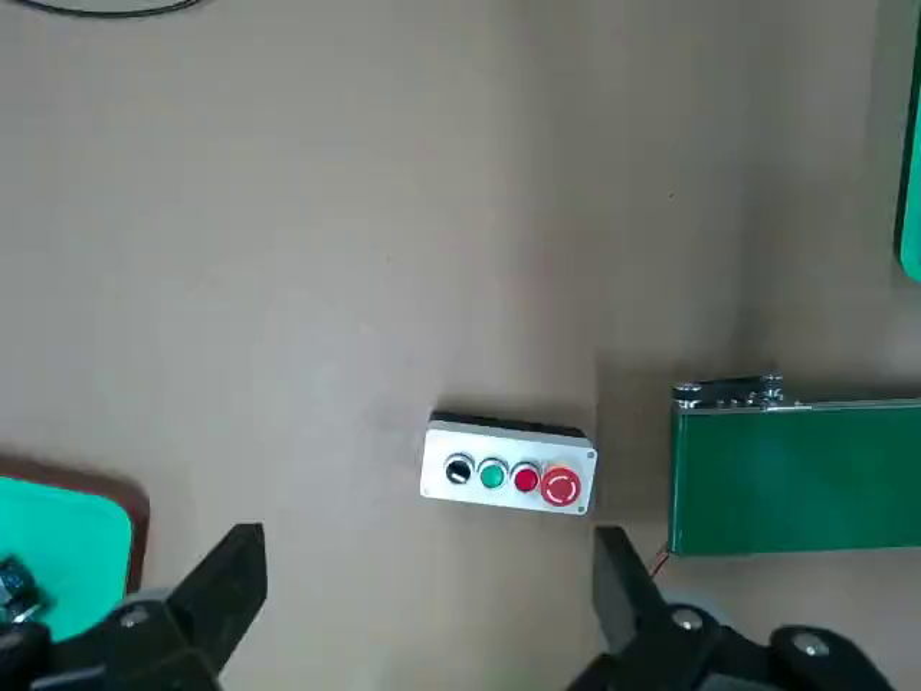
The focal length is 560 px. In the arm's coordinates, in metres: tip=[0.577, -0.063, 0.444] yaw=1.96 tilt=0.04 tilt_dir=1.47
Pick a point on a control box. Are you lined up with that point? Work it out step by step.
Control box: pixel (491, 461)
Where the gripper would land: (449, 341)
Offset right in the image: about 0.040 m
Offset up in the image: about -0.110 m
Image right, in the arm's axes = (cos(yaw), sin(yaw)) = (cos(1.96), sin(1.96)) = (-0.379, 0.925)
Image up, in the arm's axes = (-sin(yaw), cos(yaw)) = (-0.925, -0.379)
Move = offset right * image right + offset up * image up = 0.040 * (-0.379, 0.925) + (-0.110) * (-0.925, -0.379) = (0.087, 0.079) m
Goal = tip + move = (0.577, -0.063) + (0.087, 0.079) = (0.664, 0.016) m
Length of the move = sqrt(0.087^2 + 0.079^2) = 0.118 m
Lined up (within 0.02 m)? 0.118 >= 0.02, so no
